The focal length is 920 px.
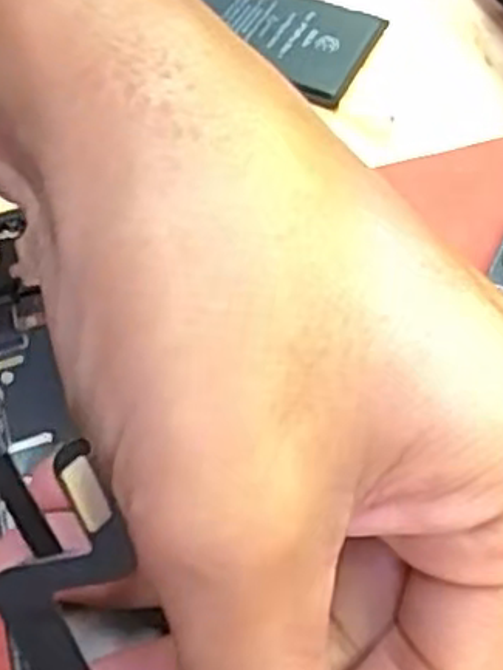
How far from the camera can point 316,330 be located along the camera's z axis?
12.1 cm

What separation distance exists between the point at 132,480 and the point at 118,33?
0.197 feet

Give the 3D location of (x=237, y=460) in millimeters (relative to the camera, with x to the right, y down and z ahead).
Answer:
(-1, 15, 116)

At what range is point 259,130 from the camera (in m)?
0.13

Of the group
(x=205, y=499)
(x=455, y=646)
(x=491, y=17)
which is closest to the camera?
(x=205, y=499)

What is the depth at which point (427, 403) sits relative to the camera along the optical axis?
12.4 cm

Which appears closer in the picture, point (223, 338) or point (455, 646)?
point (223, 338)

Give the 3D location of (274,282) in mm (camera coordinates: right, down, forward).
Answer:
(3, -7, 119)

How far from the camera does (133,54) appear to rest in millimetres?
125

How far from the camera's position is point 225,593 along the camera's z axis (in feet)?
0.40

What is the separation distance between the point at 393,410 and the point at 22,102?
0.222 feet

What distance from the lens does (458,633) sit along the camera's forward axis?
5.71 inches

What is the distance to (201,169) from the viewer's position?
12.1 cm

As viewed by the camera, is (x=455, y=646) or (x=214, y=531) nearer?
(x=214, y=531)

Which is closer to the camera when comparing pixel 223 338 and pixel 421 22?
pixel 223 338

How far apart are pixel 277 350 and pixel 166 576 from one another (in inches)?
1.22

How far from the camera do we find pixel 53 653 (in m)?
0.15

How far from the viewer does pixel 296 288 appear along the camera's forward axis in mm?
120

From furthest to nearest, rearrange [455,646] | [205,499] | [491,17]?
[491,17] > [455,646] > [205,499]

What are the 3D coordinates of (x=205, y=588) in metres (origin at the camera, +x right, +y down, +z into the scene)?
(-0.005, 0.031, 0.121)

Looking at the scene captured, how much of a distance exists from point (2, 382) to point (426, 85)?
0.16 metres

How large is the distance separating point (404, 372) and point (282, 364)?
0.057 feet

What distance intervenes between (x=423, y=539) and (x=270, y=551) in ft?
0.10
